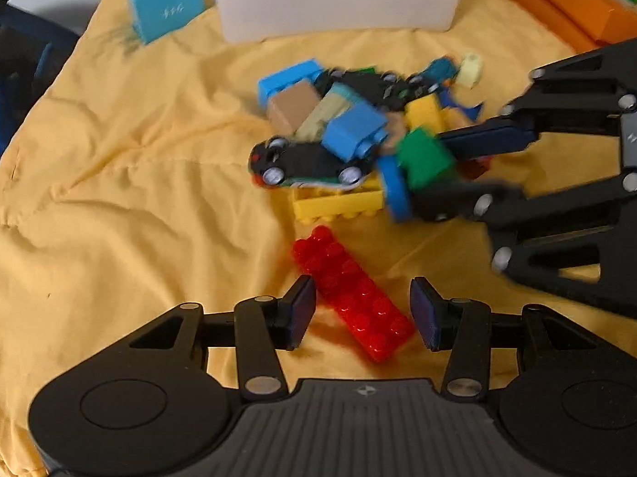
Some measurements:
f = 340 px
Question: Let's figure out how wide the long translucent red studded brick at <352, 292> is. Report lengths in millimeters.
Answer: Something like 23 mm.

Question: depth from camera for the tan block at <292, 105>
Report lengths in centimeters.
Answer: Estimated at 20.9 cm.

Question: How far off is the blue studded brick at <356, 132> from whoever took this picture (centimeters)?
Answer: 17.4 cm from the camera.

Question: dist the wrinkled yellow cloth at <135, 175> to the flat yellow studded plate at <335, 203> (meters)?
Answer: approx 0.146 m

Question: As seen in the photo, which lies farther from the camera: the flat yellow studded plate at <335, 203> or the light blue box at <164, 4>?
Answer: The light blue box, I'd say.

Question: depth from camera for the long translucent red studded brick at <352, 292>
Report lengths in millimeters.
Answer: Somewhere near 157 mm.

